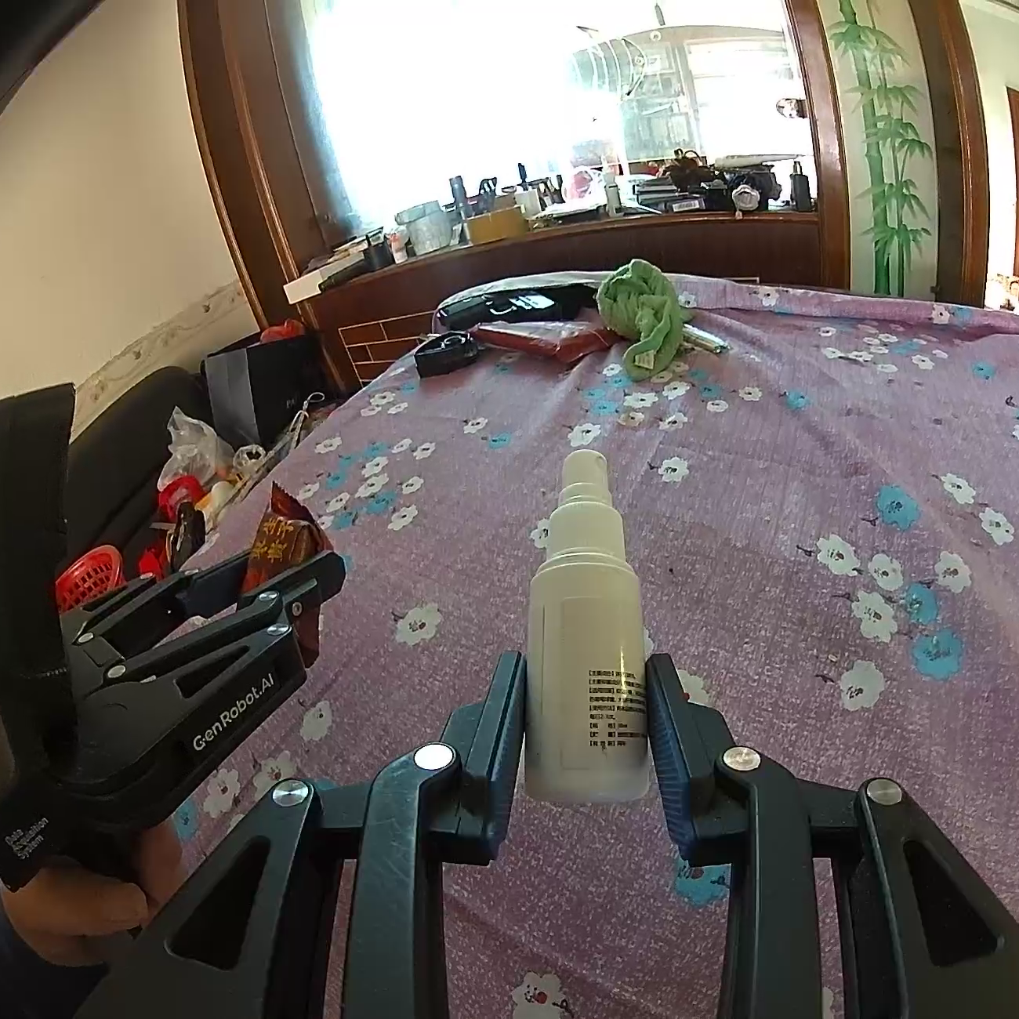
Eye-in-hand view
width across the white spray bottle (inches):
1.1
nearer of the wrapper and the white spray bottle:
white spray bottle
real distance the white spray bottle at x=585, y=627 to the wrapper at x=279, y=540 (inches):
5.5
